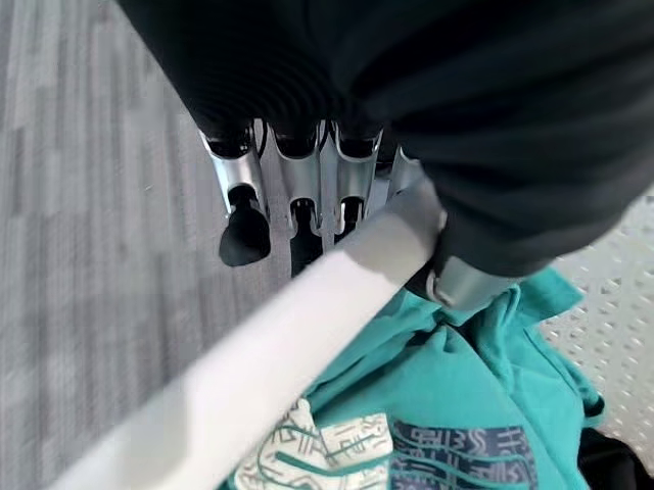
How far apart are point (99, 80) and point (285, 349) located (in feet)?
2.518

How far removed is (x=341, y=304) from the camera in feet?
0.255

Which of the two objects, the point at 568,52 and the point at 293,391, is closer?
the point at 568,52

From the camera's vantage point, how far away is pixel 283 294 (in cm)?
7.8

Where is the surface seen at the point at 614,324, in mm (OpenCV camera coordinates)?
(221, 47, 252)

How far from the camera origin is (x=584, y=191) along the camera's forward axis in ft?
0.171

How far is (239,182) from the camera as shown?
0.123 meters

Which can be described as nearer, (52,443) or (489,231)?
(489,231)

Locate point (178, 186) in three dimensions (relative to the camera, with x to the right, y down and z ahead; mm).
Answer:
(-295, -148, 611)

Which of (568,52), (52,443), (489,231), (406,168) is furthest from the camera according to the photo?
(52,443)

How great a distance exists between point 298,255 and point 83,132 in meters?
0.646

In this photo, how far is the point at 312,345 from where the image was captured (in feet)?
0.241

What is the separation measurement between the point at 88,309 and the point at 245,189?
56.5 centimetres

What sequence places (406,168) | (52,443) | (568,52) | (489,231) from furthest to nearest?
1. (52,443)
2. (406,168)
3. (489,231)
4. (568,52)

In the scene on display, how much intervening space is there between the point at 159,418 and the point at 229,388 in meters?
0.014

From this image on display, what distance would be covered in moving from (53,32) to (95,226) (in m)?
0.380

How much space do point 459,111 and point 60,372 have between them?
2.221 ft

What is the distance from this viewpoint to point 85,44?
59.9 cm

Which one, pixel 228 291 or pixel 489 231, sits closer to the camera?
pixel 489 231

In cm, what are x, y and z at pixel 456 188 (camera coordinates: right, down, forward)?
(2.5, -1.6, 6.6)

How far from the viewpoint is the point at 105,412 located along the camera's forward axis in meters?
0.524

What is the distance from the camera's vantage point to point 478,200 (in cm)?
6.2

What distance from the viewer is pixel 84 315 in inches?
21.01
